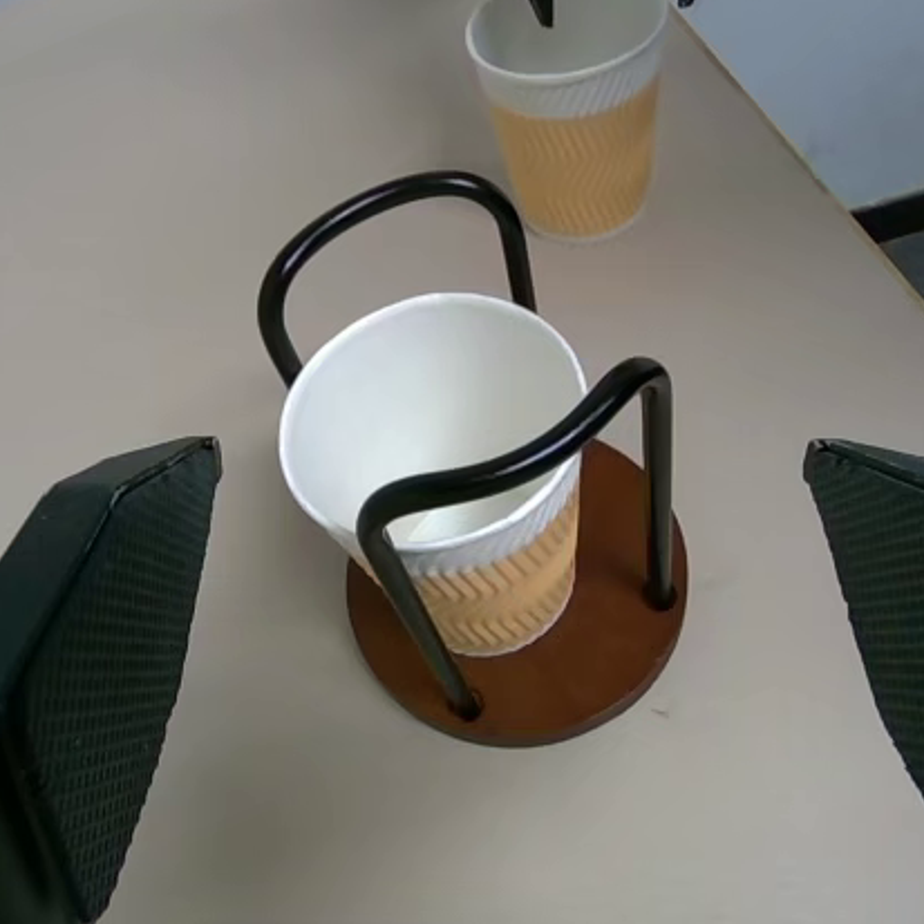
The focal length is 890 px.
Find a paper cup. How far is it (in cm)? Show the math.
Position in the image: (569, 90)
Endpoints: (491, 102), (656, 102)
Apparent span = 656 - 491 = 165 px
Actual span ≈ 6.0 cm
Distance = focal length * actual span / apparent span = 890 * 6.0 / 165 = 32.4 cm
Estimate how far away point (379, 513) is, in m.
0.166
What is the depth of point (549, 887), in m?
0.230
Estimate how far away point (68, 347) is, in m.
0.389
